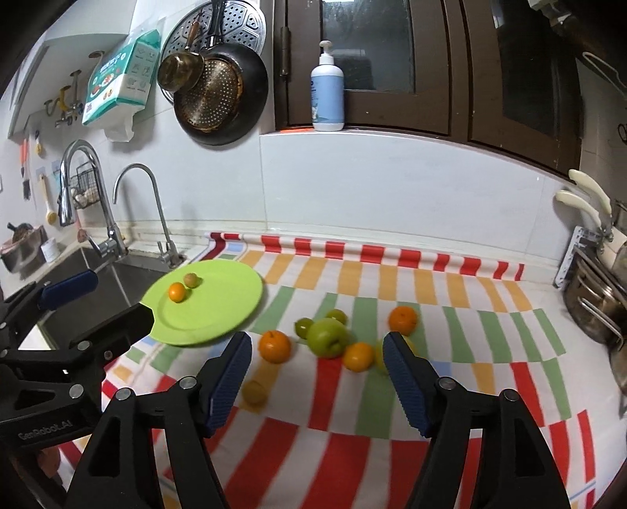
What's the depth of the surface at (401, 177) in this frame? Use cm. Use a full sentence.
The surface at (401, 177) has a depth from the camera of 39.6 cm.

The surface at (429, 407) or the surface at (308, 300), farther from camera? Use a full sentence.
Out of the surface at (429, 407) and the surface at (308, 300), the one further from the camera is the surface at (308, 300).

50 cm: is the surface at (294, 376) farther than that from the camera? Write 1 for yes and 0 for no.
0

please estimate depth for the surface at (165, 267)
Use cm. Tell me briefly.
The surface at (165, 267) sits 50.8 cm from the camera.

